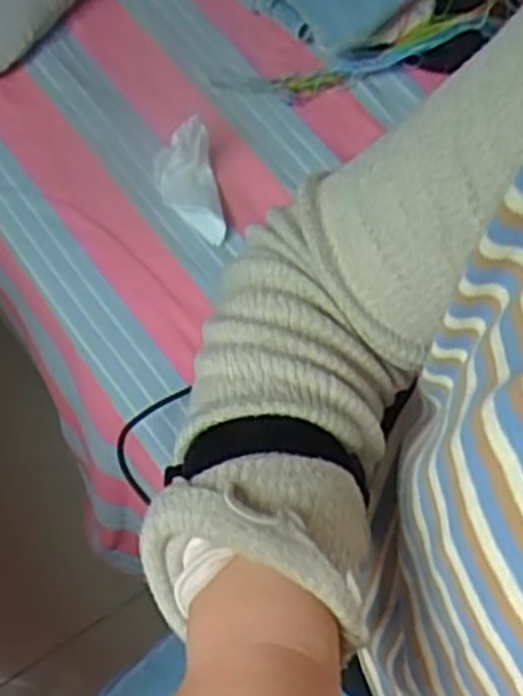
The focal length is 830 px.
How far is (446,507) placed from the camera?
11.78 inches

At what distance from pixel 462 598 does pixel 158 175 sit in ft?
1.878

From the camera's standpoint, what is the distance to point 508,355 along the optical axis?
0.949 ft

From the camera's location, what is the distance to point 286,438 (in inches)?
13.18

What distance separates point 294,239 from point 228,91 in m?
0.510

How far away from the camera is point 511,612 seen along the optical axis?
270 mm

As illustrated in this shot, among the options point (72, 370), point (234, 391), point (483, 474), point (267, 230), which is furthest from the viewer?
point (72, 370)

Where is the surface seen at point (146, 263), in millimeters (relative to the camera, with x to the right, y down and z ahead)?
(-101, -71, 758)

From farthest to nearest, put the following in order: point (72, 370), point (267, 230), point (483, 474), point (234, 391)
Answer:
point (72, 370) > point (267, 230) > point (234, 391) > point (483, 474)

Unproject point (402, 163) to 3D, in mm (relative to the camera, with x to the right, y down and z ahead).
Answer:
(55, -70, 329)

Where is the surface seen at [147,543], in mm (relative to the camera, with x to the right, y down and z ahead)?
(-43, 75, 311)

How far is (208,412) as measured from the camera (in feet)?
1.103

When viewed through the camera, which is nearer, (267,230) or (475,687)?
(475,687)

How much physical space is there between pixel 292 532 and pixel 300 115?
0.622 m

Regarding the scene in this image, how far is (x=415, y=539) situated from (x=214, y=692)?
0.114m

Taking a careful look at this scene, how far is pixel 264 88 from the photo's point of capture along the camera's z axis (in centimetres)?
83.5

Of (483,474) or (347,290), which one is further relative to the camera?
(347,290)

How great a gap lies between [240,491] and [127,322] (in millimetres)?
453

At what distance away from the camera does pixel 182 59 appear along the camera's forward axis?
2.748 feet

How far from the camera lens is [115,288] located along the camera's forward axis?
2.463ft

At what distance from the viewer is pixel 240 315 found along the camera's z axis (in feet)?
1.170

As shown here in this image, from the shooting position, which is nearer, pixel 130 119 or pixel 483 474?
pixel 483 474

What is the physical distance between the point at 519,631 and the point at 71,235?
59.5 cm
